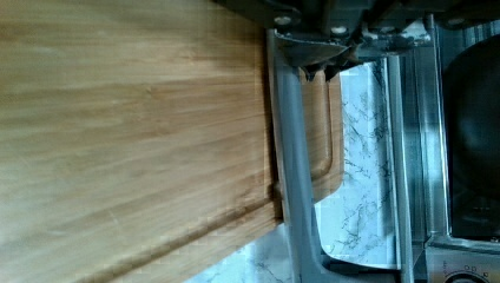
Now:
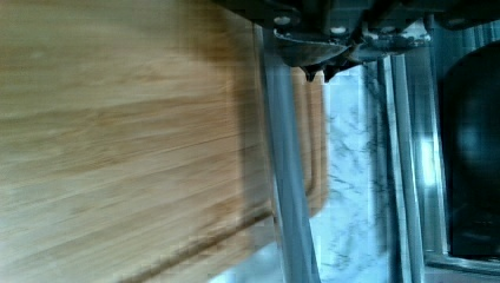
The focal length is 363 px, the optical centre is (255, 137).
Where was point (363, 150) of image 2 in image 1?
[371, 136]
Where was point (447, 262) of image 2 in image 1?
[451, 243]
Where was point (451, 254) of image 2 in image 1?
[452, 235]
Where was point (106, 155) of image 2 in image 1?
[159, 125]
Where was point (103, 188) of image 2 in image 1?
[156, 155]
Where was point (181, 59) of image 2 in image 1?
[219, 41]
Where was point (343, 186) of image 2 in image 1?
[353, 169]
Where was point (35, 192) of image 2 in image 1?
[102, 156]
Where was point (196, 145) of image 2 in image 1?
[232, 121]
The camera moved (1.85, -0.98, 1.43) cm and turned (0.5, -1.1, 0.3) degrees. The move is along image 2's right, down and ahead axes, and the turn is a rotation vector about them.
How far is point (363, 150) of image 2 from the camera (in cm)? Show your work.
Match in image 1: (371, 136)
Lens distortion: small
With the camera's turn undone = (371, 136) rotated by (-0.5, 1.1, -0.3) degrees = (379, 139)
Parallax in x = 379 - 363 = 16 px
Pixels from centre = 379 - 255 = 124 px
Depth = (focal length * move right - pixels from centre * move ahead) / parallax = (363 * 1.85 - 124 * 1.43) / 16 = (671.55 - 177.32) / 16 = 494.23 / 16 = 30.9 cm
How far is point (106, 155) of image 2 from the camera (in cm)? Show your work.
Match in image 1: (159, 125)
Lens distortion: small
With the camera's turn undone = (159, 125) rotated by (-0.5, 1.1, -0.3) degrees = (166, 129)
Parallax in x = 166 - 106 = 60 px
Pixels from centre = 166 - 255 = -89 px
Depth = (focal length * move right - pixels from centre * move ahead) / parallax = (363 * 1.85 - (-89) * 1.43) / 60 = (671.55 - (-127.27)) / 60 = 798.82 / 60 = 13.3 cm
